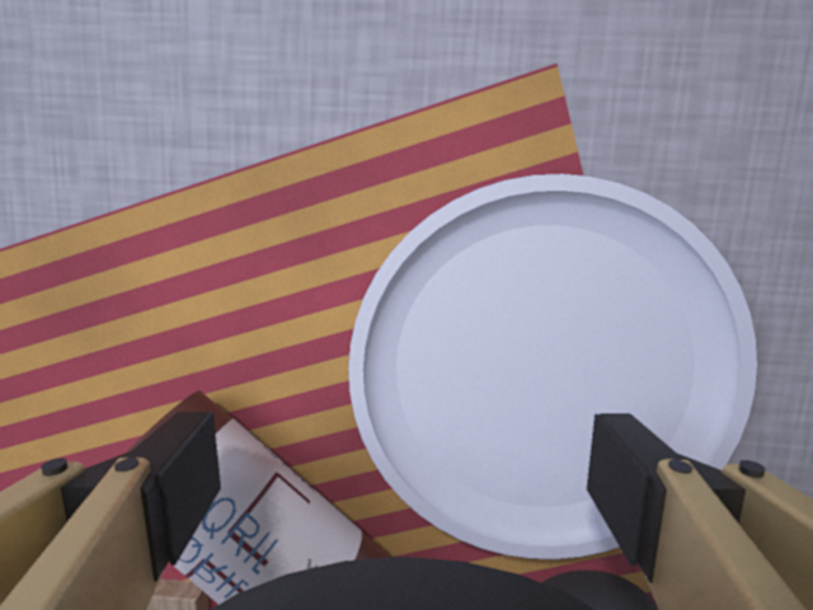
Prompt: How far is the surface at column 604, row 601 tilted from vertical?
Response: 0°

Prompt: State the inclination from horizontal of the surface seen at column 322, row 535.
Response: 70°

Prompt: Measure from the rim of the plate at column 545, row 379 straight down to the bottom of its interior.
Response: 0.7cm

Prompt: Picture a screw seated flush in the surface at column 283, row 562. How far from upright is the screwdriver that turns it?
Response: 35°

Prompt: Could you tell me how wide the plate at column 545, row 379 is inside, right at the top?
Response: 12.1cm

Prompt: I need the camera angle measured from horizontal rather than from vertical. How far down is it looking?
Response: 79°

